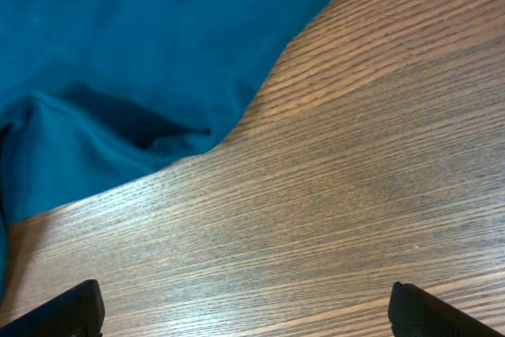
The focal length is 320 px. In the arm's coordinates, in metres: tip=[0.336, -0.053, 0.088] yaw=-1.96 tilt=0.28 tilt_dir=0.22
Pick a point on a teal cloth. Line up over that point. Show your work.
Teal cloth: at (95, 89)
Spot straight below the gripper: (282, 204)
Error right in the image ≈ -0.117 m
Error up in the image ≈ 0.068 m
Image right, in the arm's axes = (cos(yaw), sin(yaw)) = (cos(-1.96), sin(-1.96)) = (-0.379, -0.925)
Image up, in the arm's axes = (-sin(yaw), cos(yaw)) = (0.925, -0.379)
Move = error right × image right + error up × image up = -0.117 × (-0.379, -0.925) + 0.068 × (0.925, -0.379) = (0.107, 0.082) m
New position = tip + move = (0.336, -0.053) + (0.107, 0.082) = (0.443, 0.029) m
Length of the move = √(0.107² + 0.082²) = 0.135 m
Lined up before the move (within 0.02 m)? 0.135 ≥ 0.02, so no
